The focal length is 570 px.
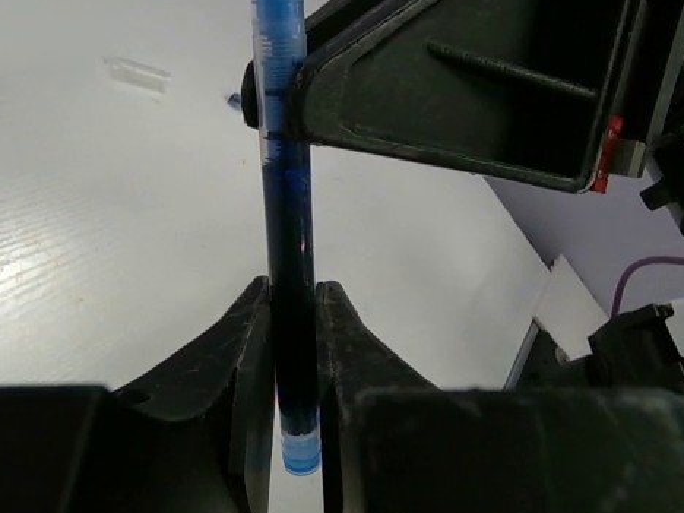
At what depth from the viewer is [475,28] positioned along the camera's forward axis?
0.396ft

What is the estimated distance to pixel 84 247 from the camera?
0.968 ft

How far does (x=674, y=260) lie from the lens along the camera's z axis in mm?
733

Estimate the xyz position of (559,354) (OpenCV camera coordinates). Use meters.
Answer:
(0.233, 0.105, 0.629)

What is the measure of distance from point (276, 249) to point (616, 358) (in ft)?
1.445

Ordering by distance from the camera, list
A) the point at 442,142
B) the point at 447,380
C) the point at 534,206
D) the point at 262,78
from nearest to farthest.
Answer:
the point at 262,78
the point at 442,142
the point at 447,380
the point at 534,206

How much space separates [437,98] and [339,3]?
2.9 cm

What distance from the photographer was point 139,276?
311 millimetres

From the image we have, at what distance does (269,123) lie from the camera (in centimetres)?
10.4

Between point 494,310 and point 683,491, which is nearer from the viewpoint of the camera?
point 683,491

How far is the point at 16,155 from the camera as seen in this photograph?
29.0 cm

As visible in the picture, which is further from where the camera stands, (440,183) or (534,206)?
(534,206)

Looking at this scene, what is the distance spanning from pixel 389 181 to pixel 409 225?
0.159 feet

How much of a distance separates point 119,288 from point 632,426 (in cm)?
29.8

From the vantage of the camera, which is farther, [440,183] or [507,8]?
[440,183]

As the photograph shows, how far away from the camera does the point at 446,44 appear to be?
0.116m

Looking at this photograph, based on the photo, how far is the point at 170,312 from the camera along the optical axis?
0.316m

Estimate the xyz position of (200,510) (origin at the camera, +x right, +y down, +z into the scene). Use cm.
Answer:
(-1.5, 2.8, 6.3)

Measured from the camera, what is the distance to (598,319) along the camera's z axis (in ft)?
2.525

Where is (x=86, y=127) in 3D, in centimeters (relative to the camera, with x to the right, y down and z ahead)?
(-15.2, -7.7, 33.1)

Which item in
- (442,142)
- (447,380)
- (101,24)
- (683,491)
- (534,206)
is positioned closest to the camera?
(683,491)

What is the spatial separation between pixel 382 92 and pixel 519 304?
566 mm

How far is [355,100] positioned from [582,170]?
6.5cm
